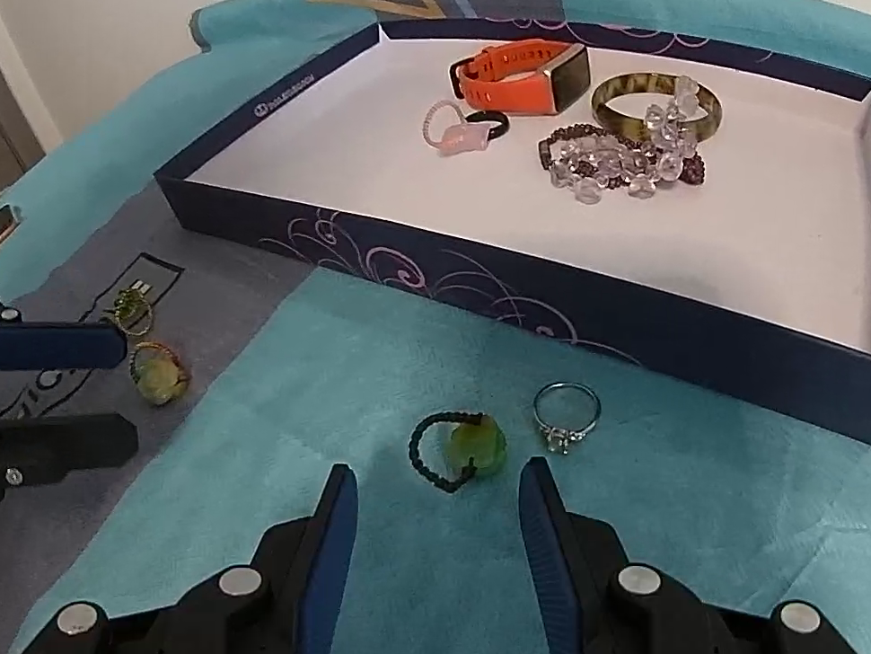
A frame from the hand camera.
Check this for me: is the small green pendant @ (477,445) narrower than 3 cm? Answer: yes
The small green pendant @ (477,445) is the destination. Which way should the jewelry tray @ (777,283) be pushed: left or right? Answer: left
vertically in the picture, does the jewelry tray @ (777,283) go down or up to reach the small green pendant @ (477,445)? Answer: down
